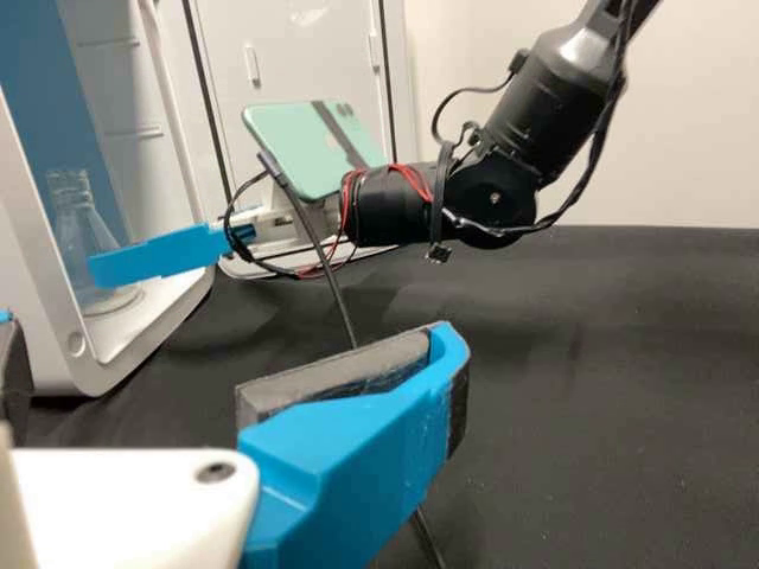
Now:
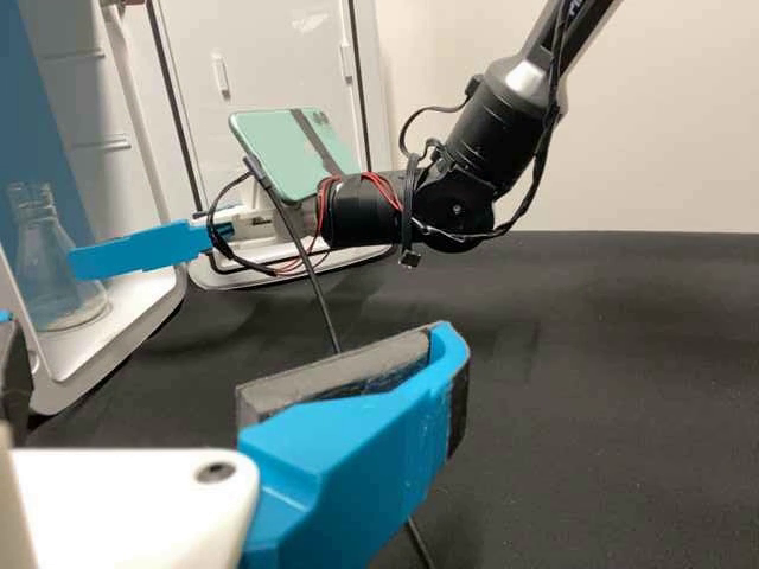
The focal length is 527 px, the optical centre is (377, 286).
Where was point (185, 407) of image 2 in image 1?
[219, 392]
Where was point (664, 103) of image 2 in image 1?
[702, 92]
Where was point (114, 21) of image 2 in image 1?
[148, 9]
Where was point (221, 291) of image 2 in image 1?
[250, 281]
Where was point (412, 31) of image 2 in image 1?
[442, 19]
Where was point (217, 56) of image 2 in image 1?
[248, 45]
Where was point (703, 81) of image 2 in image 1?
[744, 69]
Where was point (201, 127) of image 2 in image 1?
[231, 116]
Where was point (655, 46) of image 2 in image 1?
[694, 34]
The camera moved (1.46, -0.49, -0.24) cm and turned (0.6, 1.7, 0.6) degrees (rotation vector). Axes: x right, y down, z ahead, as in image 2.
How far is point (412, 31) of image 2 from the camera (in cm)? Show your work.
In image 1: (442, 19)
Lens distortion: small
With the camera's turn undone = (442, 19) rotated by (-0.6, -1.7, -0.6) degrees = (423, 26)
Disparity in x = 423 - 412 = 11 px
Pixels from centre = 423 - 377 = 46 px
Depth = (focal length * move right - pixels from centre * move ahead) / disparity = (527 * 1.46 - 46 * (-0.24)) / 11 = (769.42 - (-11.04)) / 11 = 780.46 / 11 = 71.0 cm
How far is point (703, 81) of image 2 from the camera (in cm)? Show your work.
In image 1: (744, 69)
Lens distortion: too large to triangulate
Depth by eye ≈ 62.3 cm
